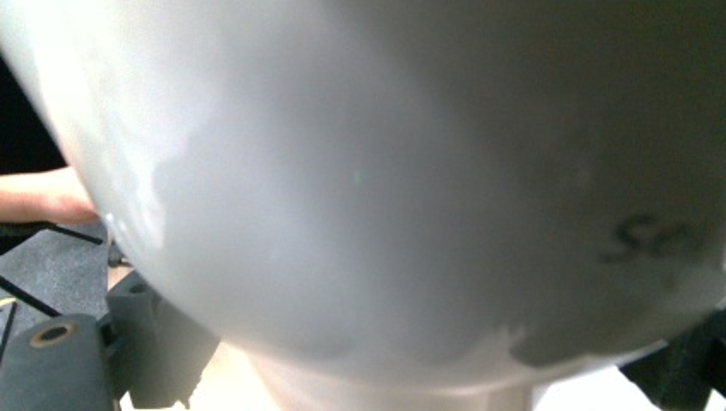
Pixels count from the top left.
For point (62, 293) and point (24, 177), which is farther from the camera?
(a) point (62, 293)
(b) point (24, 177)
a
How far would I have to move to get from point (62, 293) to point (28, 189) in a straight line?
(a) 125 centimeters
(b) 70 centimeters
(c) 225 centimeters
a
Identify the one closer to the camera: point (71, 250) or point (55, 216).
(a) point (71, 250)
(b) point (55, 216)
b
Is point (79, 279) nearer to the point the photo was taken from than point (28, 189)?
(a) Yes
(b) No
b
